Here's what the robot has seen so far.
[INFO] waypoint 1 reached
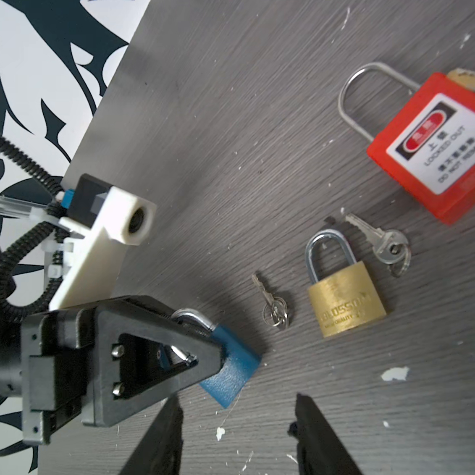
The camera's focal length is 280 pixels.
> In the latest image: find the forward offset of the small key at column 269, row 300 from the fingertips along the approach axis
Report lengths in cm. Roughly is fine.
About 9 centimetres
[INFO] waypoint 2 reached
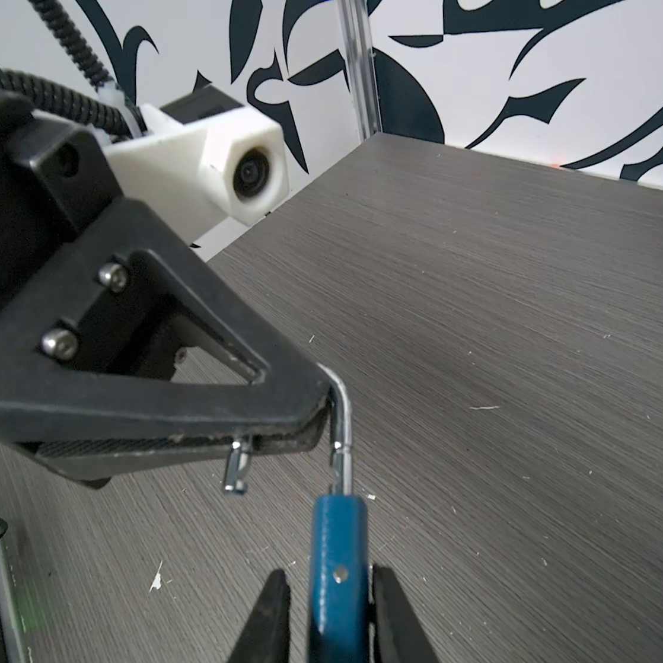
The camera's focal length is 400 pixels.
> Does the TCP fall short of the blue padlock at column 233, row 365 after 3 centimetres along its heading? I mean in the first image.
Yes
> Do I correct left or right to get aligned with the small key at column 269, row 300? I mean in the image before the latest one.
Right
